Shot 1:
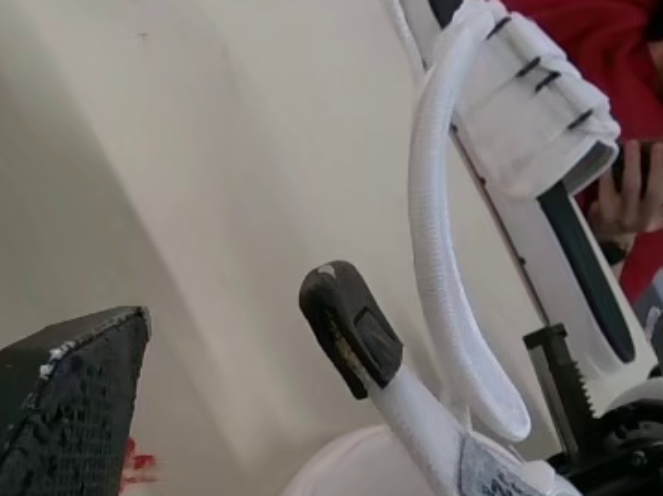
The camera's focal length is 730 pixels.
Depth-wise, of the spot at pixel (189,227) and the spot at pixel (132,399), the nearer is the spot at pixel (132,399).
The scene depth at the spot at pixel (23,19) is 15.4 cm.
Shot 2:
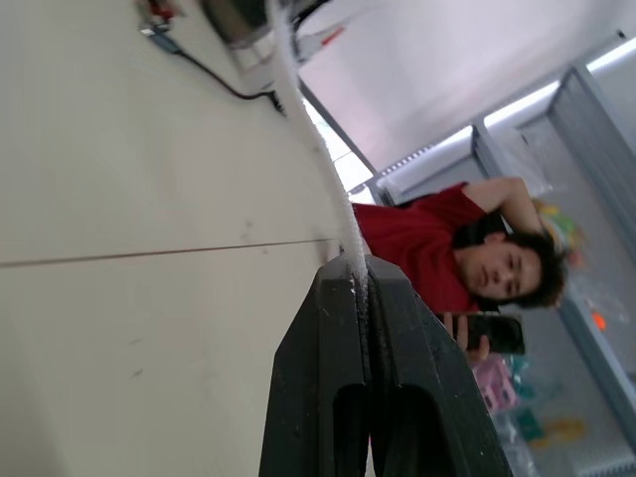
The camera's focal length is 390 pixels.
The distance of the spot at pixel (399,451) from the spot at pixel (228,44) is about 43.3 cm.
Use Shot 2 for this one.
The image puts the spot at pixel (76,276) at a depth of 12.9 cm.
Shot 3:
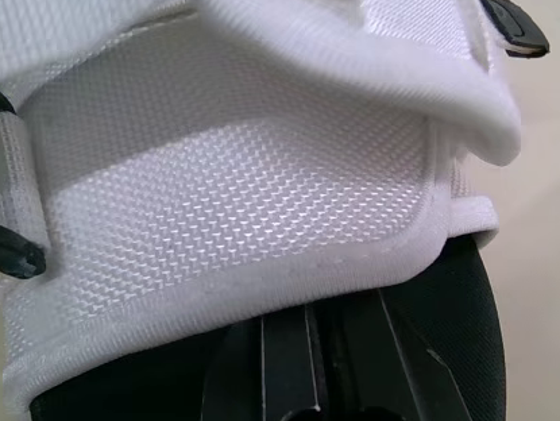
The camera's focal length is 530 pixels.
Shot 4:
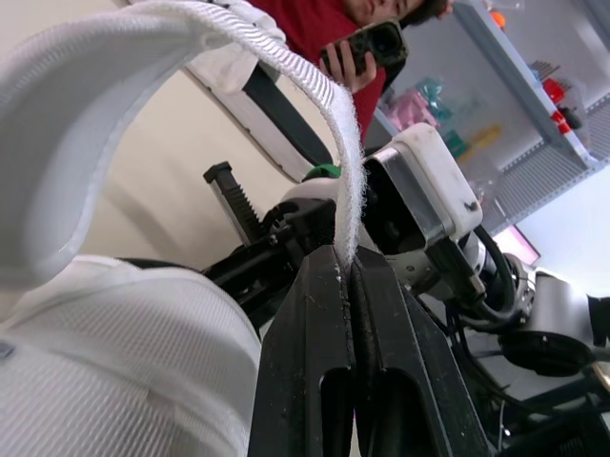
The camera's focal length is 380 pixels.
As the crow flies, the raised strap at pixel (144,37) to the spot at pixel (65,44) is 1.4 cm.
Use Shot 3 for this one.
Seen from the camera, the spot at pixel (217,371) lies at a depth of 6.4 cm.
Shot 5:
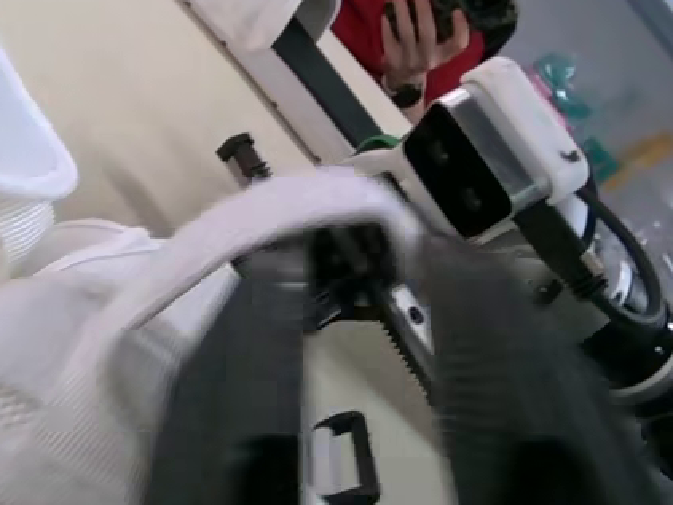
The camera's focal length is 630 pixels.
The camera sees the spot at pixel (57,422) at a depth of 8.3 cm.
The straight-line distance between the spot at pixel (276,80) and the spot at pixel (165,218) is 17.1 cm.
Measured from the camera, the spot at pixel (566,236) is 24.1 cm away.
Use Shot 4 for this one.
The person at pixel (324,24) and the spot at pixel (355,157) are 92.0 cm apart.
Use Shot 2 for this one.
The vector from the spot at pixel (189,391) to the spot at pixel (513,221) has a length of 112.8 cm.
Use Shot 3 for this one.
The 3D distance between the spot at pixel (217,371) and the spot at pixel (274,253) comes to 1.7 cm.
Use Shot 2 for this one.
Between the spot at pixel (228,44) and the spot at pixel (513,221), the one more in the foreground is the spot at pixel (228,44).
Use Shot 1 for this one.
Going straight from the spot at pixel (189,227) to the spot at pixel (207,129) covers 3.6 cm.
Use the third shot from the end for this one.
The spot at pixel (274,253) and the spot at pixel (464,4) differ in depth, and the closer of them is the spot at pixel (274,253).
